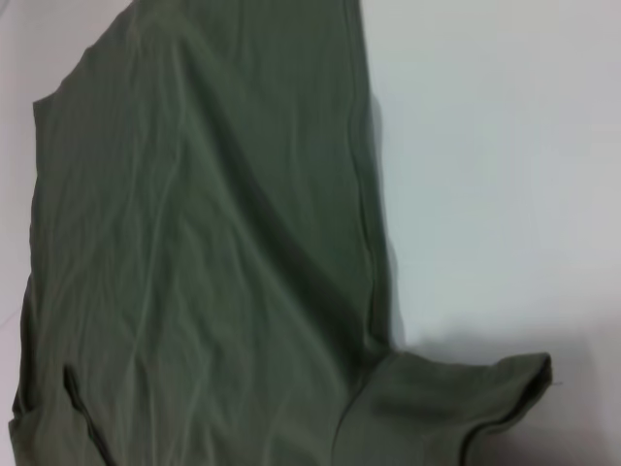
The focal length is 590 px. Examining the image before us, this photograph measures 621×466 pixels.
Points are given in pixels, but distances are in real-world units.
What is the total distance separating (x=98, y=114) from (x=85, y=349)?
0.27 metres

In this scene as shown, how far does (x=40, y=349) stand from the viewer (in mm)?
618

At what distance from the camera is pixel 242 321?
0.39 m

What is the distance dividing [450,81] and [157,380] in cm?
30.4

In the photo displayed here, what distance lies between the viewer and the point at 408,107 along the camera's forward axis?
330mm

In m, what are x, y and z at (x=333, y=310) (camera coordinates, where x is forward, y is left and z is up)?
(0.333, -0.010, -0.043)

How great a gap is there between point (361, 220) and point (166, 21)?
0.37m

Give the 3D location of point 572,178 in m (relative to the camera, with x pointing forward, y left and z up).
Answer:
(0.256, -0.111, 0.025)

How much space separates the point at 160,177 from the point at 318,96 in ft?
0.65

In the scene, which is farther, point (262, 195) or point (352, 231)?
point (262, 195)

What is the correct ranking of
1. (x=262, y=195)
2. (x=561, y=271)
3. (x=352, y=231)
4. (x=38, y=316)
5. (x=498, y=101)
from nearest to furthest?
(x=561, y=271) → (x=498, y=101) → (x=352, y=231) → (x=262, y=195) → (x=38, y=316)

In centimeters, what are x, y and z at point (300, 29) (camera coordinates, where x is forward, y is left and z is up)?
(42.0, 1.1, 14.6)

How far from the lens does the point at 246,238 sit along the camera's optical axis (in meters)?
0.40

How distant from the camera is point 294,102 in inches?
15.88

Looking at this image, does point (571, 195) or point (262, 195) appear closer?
point (571, 195)

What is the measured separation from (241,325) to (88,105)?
16.58 inches

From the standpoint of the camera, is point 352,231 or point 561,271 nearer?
point 561,271

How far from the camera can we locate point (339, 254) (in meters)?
0.34

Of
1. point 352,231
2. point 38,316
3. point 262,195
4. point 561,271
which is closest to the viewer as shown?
point 561,271

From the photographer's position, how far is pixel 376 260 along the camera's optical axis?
12.71 inches

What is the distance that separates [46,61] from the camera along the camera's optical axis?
83.2cm

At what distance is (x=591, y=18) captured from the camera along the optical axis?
0.871ft

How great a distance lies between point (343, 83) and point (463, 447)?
0.23m
